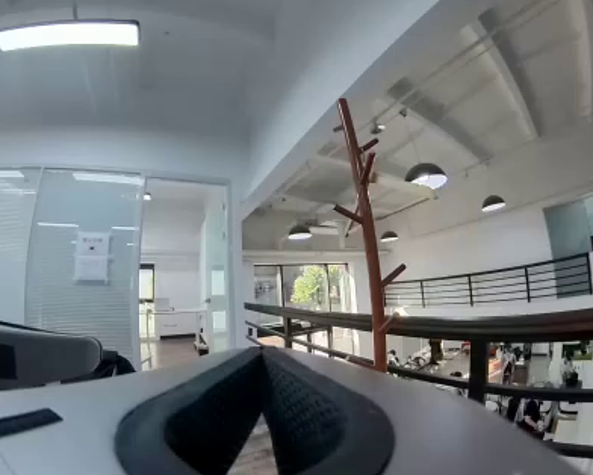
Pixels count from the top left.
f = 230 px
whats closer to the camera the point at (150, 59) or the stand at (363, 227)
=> the stand at (363, 227)
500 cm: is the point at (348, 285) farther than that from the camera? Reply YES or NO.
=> YES
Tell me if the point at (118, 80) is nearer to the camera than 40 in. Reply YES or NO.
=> NO
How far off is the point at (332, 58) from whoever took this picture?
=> 128.2 cm
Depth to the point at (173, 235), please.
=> 420.2 cm
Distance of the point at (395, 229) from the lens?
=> 674.7 cm
